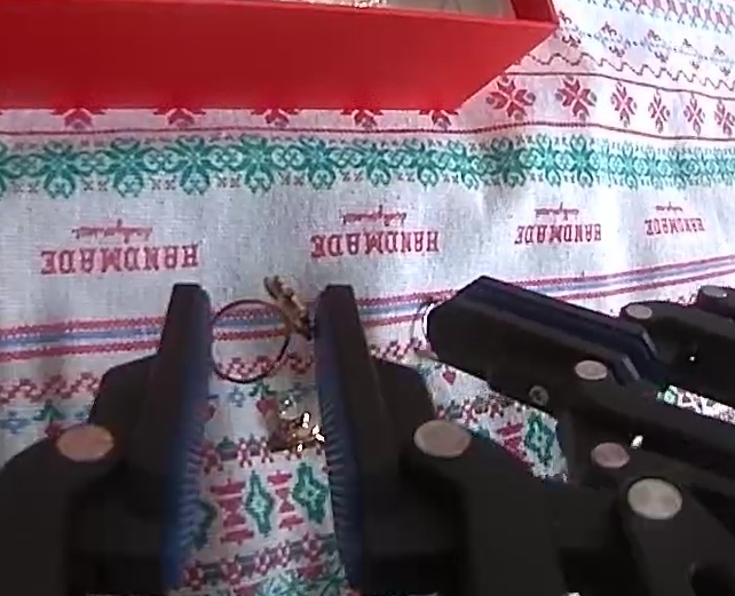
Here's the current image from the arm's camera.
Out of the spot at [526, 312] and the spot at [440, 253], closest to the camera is the spot at [526, 312].
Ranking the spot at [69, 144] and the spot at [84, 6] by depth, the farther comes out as the spot at [69, 144].
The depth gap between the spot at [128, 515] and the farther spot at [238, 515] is 3.7 in.
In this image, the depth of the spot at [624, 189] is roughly 10.0 in.
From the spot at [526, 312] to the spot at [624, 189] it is 4.4 in.
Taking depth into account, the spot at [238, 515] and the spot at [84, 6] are 4.8 in apart.
